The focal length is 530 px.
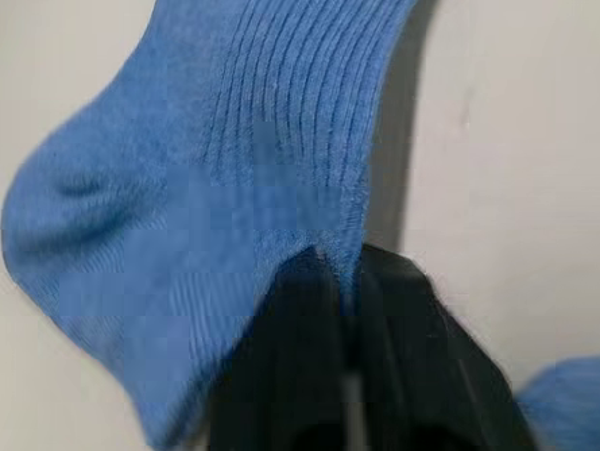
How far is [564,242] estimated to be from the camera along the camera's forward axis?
0.324ft

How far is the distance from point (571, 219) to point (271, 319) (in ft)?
0.21

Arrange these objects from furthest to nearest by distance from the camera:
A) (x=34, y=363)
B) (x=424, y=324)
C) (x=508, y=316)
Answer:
(x=34, y=363) > (x=508, y=316) > (x=424, y=324)

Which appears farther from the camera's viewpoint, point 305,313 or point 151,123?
point 151,123

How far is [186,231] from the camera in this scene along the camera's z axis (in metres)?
0.11

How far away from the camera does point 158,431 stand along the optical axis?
0.317ft

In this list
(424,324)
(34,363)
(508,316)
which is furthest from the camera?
(34,363)

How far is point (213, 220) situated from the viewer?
108 mm

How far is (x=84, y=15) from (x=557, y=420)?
0.16 m

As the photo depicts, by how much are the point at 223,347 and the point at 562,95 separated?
85 mm

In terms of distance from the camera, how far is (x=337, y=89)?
104 millimetres

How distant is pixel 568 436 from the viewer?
0.246ft

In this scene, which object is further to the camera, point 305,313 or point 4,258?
point 4,258

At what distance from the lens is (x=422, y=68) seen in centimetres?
11.3

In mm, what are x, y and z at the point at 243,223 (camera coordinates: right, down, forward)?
(-11, 0, 104)

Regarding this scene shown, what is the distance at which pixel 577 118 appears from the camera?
0.11 m

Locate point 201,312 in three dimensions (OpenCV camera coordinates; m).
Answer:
(-0.019, 0.017, 0.101)

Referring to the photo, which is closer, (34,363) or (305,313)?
(305,313)

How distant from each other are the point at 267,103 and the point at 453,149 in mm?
39

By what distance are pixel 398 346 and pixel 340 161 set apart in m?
0.04

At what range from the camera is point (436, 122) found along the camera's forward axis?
0.11 meters

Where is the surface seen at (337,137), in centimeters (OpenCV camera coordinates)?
(0.7, -1.7, 10.2)
